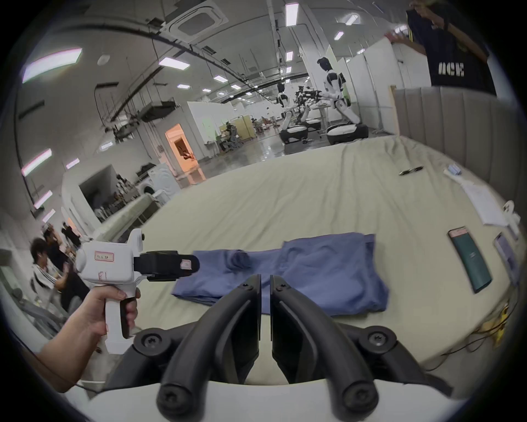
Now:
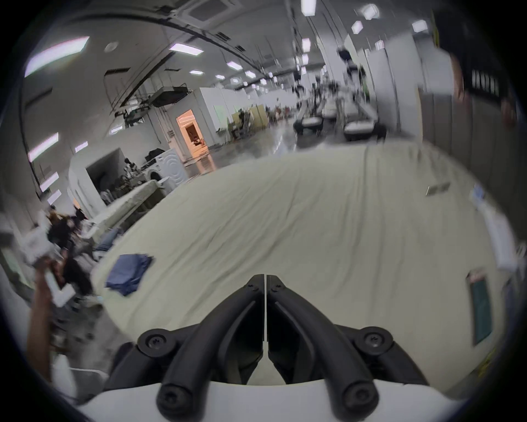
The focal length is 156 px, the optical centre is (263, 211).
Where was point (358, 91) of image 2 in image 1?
[338, 98]
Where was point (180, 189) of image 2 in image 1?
[174, 199]
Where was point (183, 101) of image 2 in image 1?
[171, 116]
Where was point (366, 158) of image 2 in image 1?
[344, 153]
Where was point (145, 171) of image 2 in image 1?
[138, 185]
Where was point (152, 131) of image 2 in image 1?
[142, 146]
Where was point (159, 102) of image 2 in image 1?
[148, 117]
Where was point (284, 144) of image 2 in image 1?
[272, 153]
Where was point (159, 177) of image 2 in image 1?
[152, 191]
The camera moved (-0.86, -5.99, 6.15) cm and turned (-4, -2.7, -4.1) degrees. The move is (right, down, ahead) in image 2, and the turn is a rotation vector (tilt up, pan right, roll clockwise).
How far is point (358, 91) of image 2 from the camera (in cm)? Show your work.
Match in image 1: (338, 98)
Lens distortion: too large to triangulate
Depth by eye ≈ 147.0 cm
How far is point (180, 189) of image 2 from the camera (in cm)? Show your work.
Match in image 1: (174, 199)
Lens distortion: too large to triangulate
Depth by eye ≈ 113.7 cm
